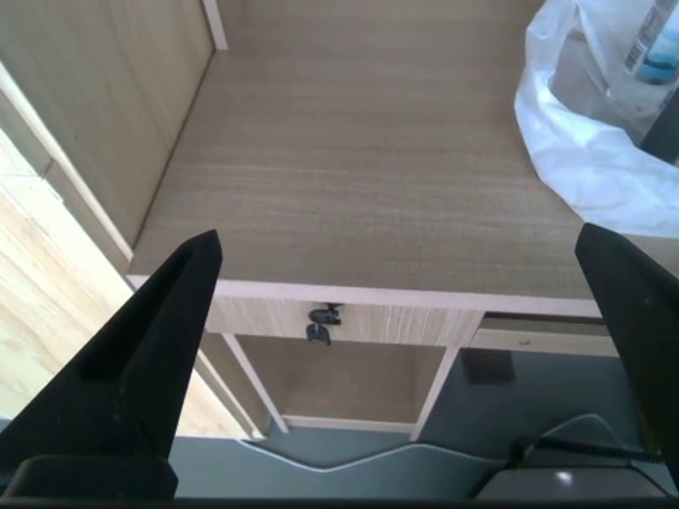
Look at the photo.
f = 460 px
Comparing point (372, 369) and point (444, 164), the smaller distance from the camera belongs to point (444, 164).
The distance from the camera to the bag at (610, 156) comes out to 15 inches.
Seen from the camera, point (415, 446) lies at a depth of 38 inches.
The depth of point (156, 402) is 4 inches.
Along the camera's viewing axis, point (618, 136) is 15 inches out.
In camera coordinates, point (144, 161) has a depth of 17 inches.
distance from point (618, 136) to point (444, 164) is roughly 6 inches
From point (292, 226) to the bag at (610, 156) it is 11 inches.
